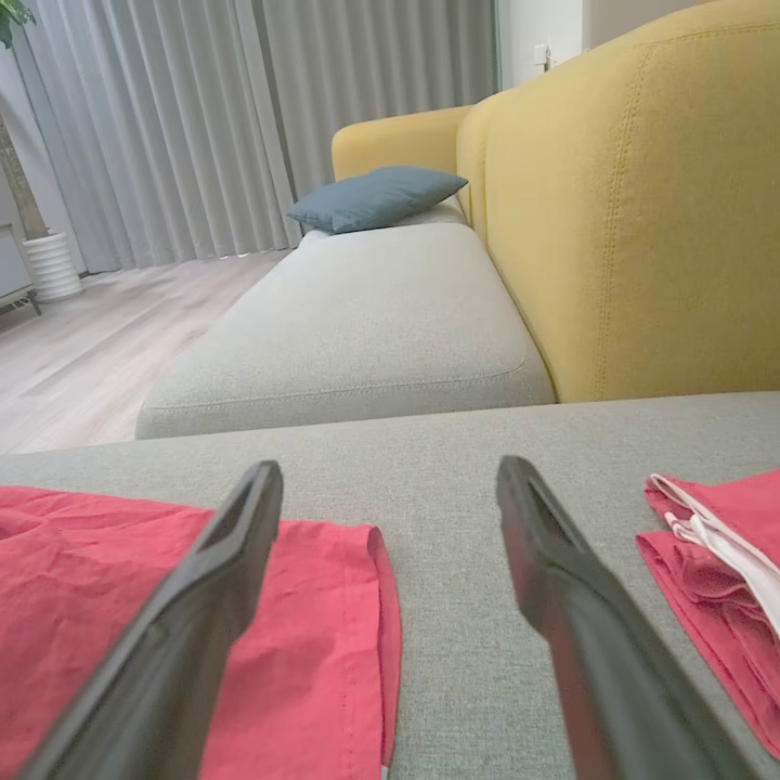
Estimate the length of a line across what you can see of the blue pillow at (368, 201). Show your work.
Actual span ≈ 52.8 cm
Edge pixels: (301, 222), (452, 175)
Span in pixels = √((452 - 301)² + (222 - 175)²) = 158 px
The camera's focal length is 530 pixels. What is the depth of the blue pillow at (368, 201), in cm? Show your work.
Distance = focal length × actual span / span in pixels = 530 × 52.8 / 158 = 177.1 cm
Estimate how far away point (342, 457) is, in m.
0.43
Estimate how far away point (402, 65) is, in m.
3.25
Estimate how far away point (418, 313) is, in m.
0.79
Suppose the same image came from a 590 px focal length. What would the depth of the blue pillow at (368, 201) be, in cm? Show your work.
Distance = focal length × actual span / span in pixels = 590 × 52.8 / 158 = 197.2 cm
